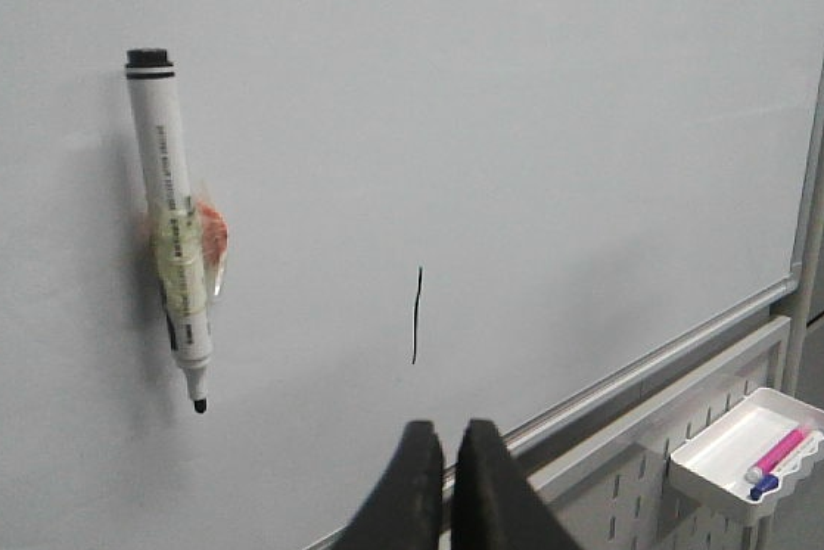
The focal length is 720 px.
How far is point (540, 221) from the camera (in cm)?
44.2
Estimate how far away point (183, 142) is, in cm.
25.5
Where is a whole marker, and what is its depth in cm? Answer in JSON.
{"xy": [151, 77], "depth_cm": 24.1}
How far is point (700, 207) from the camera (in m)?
0.592
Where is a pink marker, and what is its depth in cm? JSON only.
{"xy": [799, 434], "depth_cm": 73.8}
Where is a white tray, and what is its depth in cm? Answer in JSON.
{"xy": [711, 463], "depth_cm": 69.3}
